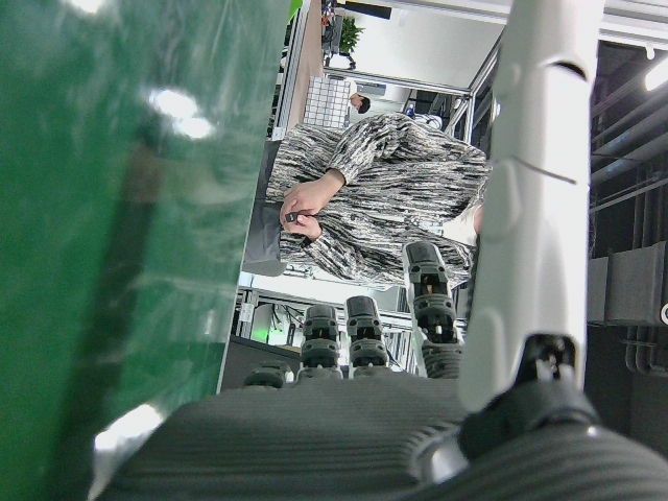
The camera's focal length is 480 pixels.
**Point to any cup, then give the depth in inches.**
not in frame

